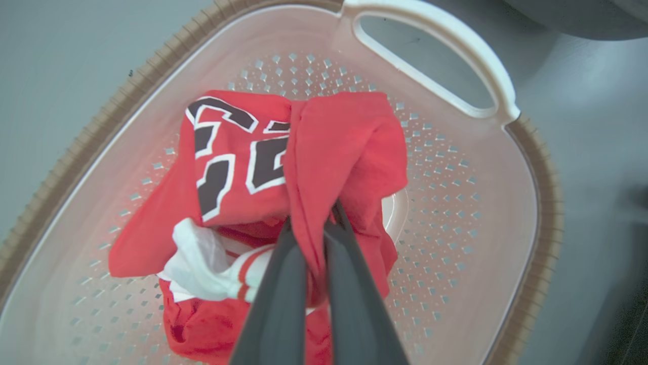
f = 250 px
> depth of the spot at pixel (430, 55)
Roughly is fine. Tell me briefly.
In camera coordinates, the spot at pixel (430, 55) has a depth of 12 inches.
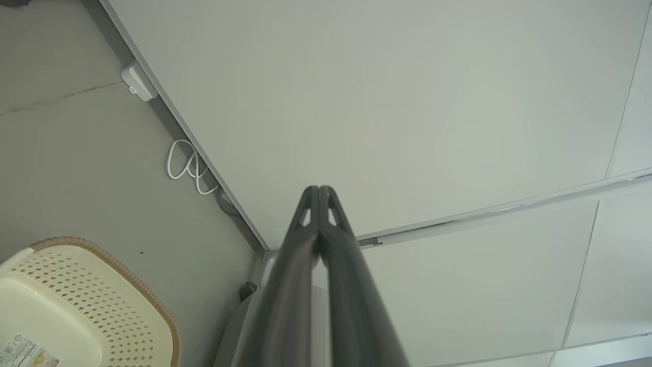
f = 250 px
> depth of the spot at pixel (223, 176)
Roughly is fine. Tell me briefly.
In camera coordinates, the spot at pixel (223, 176) has a depth of 32 inches.
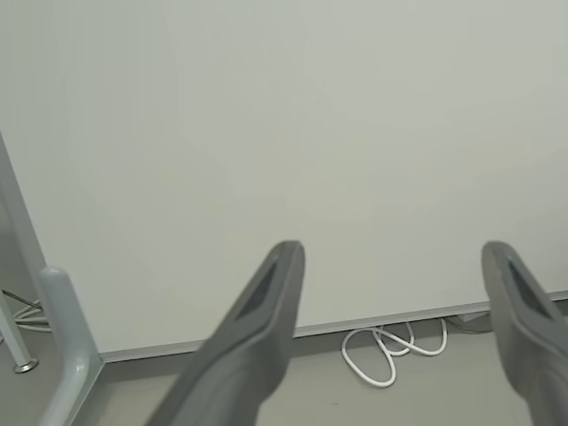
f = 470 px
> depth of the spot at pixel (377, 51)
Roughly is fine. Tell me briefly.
In camera coordinates, the spot at pixel (377, 51) has a depth of 25 inches.
